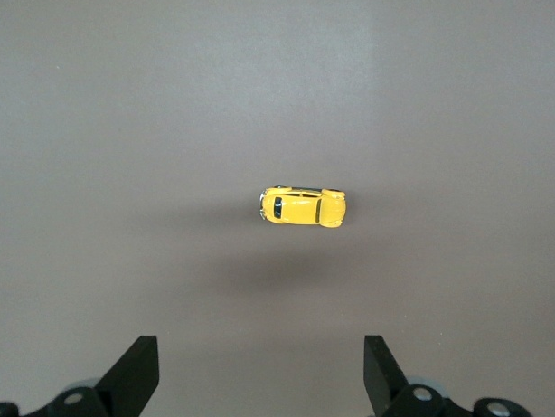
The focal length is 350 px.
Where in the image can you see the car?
[304, 207]

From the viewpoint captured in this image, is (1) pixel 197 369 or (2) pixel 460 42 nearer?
(2) pixel 460 42

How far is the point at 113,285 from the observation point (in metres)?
0.483

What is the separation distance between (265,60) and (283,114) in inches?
2.65

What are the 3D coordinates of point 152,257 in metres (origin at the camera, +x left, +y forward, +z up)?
(0.169, 0.475, -0.066)

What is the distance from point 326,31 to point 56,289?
491mm

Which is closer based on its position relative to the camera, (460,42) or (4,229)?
(460,42)

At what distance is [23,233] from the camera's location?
469mm

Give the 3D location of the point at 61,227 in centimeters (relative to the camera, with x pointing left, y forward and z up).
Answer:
(28.8, 46.7, -2.5)

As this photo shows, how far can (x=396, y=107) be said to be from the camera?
43.3 centimetres

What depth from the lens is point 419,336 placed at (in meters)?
0.496

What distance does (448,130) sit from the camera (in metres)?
0.438

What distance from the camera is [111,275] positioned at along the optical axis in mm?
480

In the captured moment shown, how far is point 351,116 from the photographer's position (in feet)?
1.430

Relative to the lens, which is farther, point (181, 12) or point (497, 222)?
point (497, 222)

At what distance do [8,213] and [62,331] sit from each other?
0.178 m

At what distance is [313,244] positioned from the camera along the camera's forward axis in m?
0.470

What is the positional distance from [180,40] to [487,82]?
0.379m
